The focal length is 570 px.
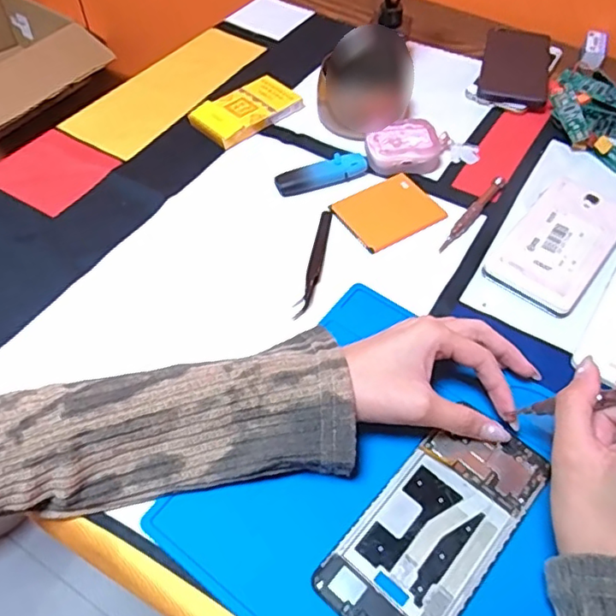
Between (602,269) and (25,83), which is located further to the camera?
(25,83)

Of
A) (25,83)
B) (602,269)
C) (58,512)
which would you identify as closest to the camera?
(58,512)

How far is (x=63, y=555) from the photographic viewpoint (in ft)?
3.34

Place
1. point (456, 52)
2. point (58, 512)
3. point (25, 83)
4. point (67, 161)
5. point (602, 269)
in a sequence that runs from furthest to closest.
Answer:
1. point (25, 83)
2. point (456, 52)
3. point (67, 161)
4. point (602, 269)
5. point (58, 512)

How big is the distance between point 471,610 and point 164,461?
7.42 inches

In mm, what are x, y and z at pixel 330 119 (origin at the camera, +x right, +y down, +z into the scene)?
(22, -187, 562)

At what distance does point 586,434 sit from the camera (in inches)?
11.13

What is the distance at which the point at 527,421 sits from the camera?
1.206 feet

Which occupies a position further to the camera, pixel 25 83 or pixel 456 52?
pixel 25 83

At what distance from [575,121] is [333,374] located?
15.38 inches

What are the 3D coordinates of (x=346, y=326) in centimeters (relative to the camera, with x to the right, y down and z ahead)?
(2.9, 1.4, 42.0)

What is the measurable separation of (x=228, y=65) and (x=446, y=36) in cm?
25.9

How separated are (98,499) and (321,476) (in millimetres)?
131

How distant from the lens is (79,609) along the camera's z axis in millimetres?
977

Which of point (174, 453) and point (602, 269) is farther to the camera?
point (602, 269)

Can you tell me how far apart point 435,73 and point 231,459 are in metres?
0.48

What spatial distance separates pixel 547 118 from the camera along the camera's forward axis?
57.0cm

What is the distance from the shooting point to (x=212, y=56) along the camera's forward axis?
0.64 m

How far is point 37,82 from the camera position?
3.109ft

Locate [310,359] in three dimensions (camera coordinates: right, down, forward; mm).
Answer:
(1, 31, 337)

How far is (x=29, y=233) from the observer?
47.4cm

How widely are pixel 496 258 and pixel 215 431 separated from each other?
25.6cm

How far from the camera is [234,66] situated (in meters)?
0.63
